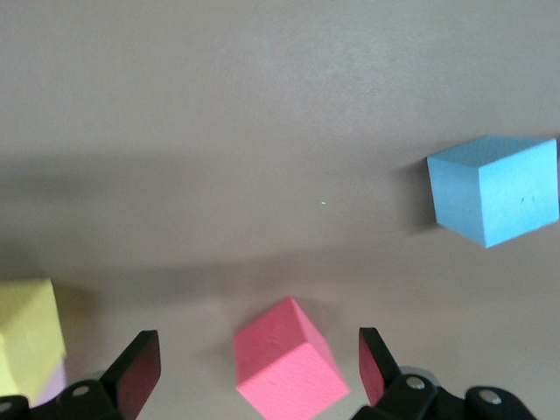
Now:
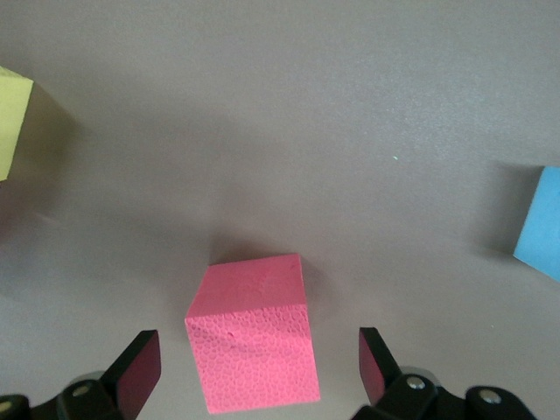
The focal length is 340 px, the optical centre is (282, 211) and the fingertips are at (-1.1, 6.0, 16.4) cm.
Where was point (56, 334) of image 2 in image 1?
out of view
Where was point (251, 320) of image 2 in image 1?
[280, 368]
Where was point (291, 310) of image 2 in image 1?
[302, 349]
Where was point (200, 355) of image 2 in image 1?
[259, 405]
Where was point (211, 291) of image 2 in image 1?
[245, 358]
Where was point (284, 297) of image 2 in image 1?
[293, 341]
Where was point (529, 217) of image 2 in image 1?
[434, 195]
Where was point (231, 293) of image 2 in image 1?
[258, 354]
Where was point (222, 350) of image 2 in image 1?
[271, 395]
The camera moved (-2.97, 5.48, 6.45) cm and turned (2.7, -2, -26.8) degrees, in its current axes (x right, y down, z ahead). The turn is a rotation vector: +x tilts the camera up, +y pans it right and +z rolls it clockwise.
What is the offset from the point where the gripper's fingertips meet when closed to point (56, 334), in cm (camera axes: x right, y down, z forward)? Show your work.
Match in image 1: out of view, so can't triangulate
Estimated depth ≈ 22.8 cm
Right of the camera ≈ -15.4 cm
Down from the camera ≈ 8.4 cm
From the fingertips = (right, down, depth) − fingertips = (-15.4, 8.4, 22.8) − (-1.1, 6.0, 16.4) = (-14.3, 2.4, 6.4) cm
If I closed now, would that point be between the fingertips? no
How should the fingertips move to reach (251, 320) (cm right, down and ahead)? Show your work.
Match in image 1: (280, 368)
Lens distortion: small
Without the rotation = (280, 368) rotated by (-2.7, 2, 26.8) degrees = (216, 371)
Disparity in y = 371 − 320 = 51 px
Pixels from centre = 371 − 211 = 160 px
Depth = (focal length × move down − pixels from centre × move ahead) ÷ disparity = (340 × 5.48 − 160 × 6.45) ÷ 51 = (1863.2 − 1032) ÷ 51 = 831.2 ÷ 51 = 16.3 cm
Right of the camera = (x − centre x) × depth ÷ focal length = (251 − 282) × 16.3 ÷ 340 = -1.5 cm
Down from the camera = (y − centre y) × depth ÷ focal length = (320 − 211) × 16.3 ÷ 340 = 5.2 cm
From the fingertips = (right, down, depth) − fingertips = (-1.5, 5.2, 16.3) − (-1.1, 6.0, 16.4) = (-0.4, -0.8, -0.1) cm
If I closed now, would that point be between the fingertips? yes
